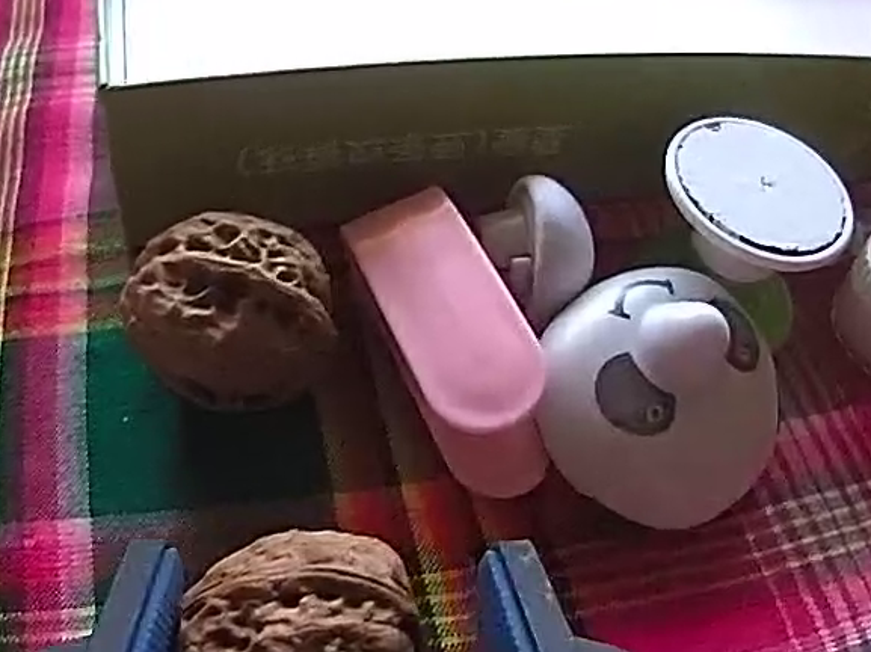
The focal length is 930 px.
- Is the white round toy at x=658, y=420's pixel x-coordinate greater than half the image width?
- yes
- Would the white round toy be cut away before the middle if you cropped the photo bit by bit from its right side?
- yes
